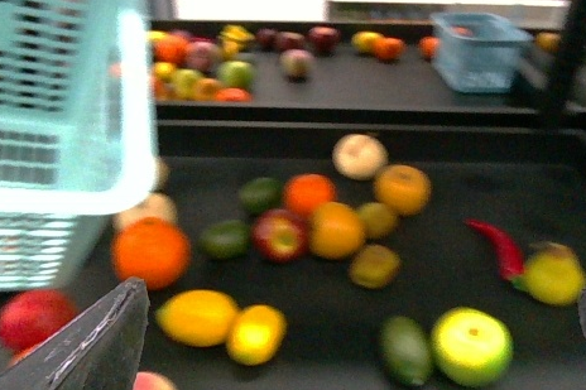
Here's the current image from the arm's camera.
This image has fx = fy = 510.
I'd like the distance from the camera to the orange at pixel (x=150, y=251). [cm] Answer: 66.5
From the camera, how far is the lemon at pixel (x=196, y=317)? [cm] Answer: 59.9
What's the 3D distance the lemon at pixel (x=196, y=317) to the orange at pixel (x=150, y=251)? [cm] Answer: 12.3
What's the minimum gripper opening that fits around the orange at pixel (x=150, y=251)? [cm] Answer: 10.3
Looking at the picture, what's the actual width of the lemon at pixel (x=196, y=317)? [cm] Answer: 8.7
